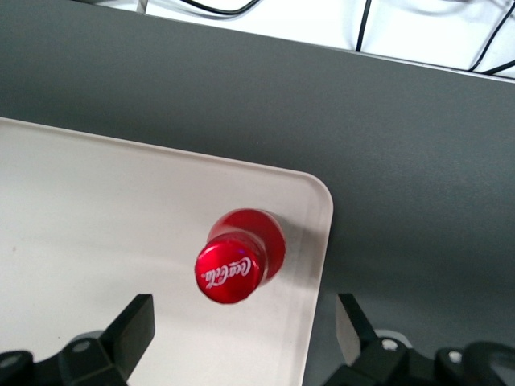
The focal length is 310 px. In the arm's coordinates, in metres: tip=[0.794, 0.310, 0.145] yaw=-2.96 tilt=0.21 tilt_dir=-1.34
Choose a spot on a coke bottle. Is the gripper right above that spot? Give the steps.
Coke bottle: at (238, 257)
Spot straight below the gripper: (254, 259)
Error right in the image ≈ 0.002 m
Error up in the image ≈ 0.025 m
Image right, in the arm's axes = (cos(yaw), sin(yaw)) = (cos(-2.96), sin(-2.96)) = (-0.984, -0.181)
Image up, in the arm's axes = (-sin(yaw), cos(yaw)) = (0.181, -0.984)
Move = error right × image right + error up × image up = 0.002 × (-0.984, -0.181) + 0.025 × (0.181, -0.984) = (0.003, -0.025) m
New position = tip + move = (0.794, 0.310) + (0.003, -0.025) = (0.797, 0.285) m
Length of the move = √(0.003² + (-0.025)²) = 0.025 m
Lined up (within 0.02 m)? 0.025 ≥ 0.02, so no
